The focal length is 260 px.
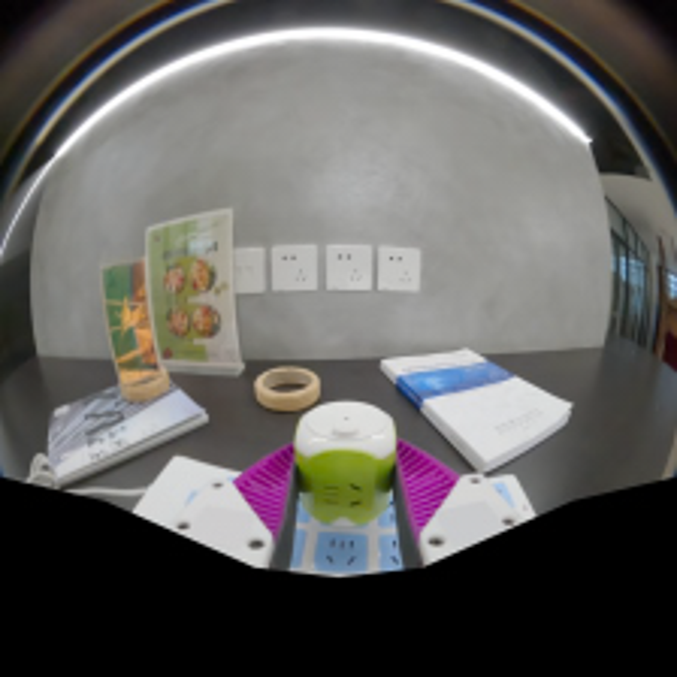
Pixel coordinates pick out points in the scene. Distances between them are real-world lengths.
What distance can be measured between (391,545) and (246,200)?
56.4 cm

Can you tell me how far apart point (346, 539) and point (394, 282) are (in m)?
0.461

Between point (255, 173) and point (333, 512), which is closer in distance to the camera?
point (333, 512)

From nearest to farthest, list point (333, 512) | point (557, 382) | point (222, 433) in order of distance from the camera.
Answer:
point (333, 512) < point (222, 433) < point (557, 382)

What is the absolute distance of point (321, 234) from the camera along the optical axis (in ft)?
1.581

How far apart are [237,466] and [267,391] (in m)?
0.134

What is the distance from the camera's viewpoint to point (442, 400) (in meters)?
0.351

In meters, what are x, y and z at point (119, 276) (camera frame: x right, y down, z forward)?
(-0.349, -0.097, 0.299)

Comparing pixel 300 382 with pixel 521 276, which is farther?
pixel 521 276

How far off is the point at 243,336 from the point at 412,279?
36.8 centimetres

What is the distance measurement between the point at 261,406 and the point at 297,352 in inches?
7.51

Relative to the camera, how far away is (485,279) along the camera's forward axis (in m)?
0.525

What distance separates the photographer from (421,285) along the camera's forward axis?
521 millimetres

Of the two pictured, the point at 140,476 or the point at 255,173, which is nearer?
the point at 140,476

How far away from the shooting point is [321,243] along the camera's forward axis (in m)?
0.487

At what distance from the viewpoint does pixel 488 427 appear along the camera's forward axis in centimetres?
27.8

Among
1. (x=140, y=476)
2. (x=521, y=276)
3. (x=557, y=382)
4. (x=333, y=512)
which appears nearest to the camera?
(x=333, y=512)

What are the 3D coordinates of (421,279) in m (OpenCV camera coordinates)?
(0.170, -0.120, 0.518)

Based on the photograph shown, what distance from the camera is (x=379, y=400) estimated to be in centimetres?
39.1

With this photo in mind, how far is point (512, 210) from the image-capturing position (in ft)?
1.576

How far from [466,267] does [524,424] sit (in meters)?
0.365

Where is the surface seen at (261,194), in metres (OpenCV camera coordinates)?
(-0.153, -0.281, 0.451)

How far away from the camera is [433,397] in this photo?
14.10 inches
